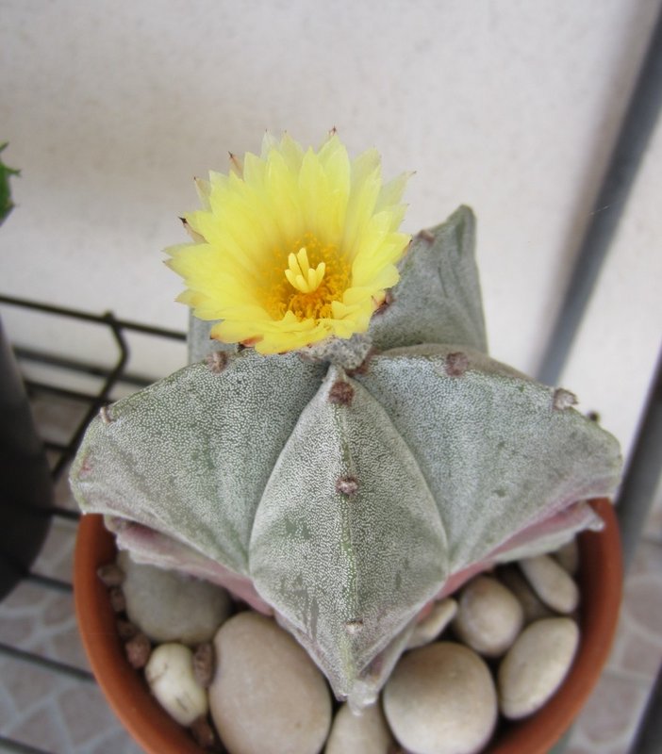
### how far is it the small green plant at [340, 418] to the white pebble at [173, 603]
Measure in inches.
approximately 3.2 in

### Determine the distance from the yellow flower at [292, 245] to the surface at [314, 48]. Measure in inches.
approximately 3.3 in

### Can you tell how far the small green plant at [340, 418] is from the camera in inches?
approximately 8.8 in

